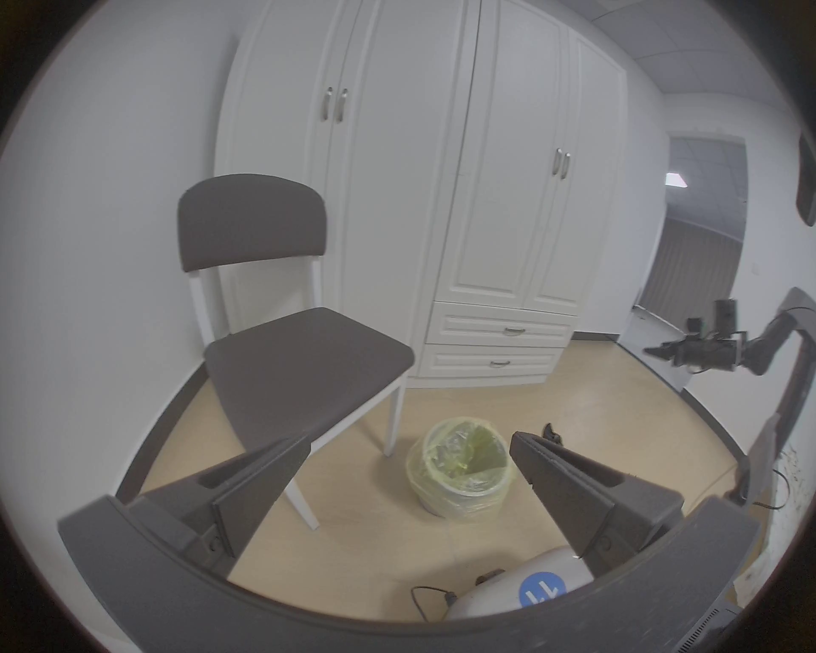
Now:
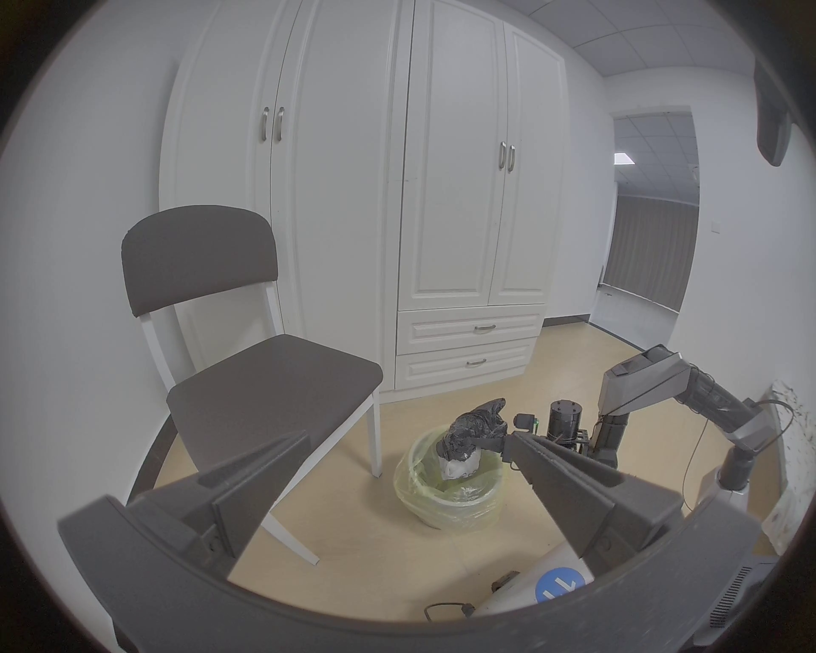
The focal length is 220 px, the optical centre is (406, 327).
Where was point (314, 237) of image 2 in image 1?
[364, 218]
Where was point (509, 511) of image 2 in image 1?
[506, 512]
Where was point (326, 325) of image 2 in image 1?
[363, 304]
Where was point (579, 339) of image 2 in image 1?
[605, 359]
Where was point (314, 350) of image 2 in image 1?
[351, 326]
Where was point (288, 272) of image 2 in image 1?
[335, 249]
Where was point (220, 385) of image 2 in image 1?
[259, 346]
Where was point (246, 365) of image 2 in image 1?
[285, 331]
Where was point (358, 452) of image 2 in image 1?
[373, 430]
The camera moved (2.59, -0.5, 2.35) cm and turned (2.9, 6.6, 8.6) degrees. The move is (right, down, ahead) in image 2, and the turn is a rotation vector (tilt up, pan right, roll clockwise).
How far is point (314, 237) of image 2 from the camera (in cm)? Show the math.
Match in image 1: (364, 218)
Lens distortion: too large to triangulate
Depth by eye ≈ 60.3 cm
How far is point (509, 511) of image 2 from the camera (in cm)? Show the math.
Match in image 1: (506, 512)
Lens distortion: too large to triangulate
Depth by eye ≈ 51.6 cm
